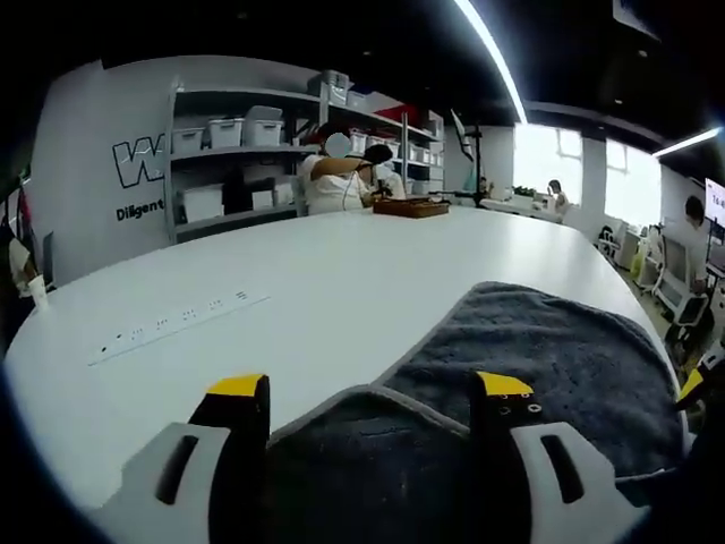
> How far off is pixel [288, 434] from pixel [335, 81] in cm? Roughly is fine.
I get 295cm.
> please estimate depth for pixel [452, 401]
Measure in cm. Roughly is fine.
15cm or so.
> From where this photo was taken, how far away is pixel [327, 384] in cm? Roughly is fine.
About 17cm.
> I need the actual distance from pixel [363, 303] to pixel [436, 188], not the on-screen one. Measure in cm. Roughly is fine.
roughly 493cm
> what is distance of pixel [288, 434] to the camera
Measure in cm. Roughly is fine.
Somewhere near 11cm.
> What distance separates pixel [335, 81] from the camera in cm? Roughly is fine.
Somewhere near 203cm.
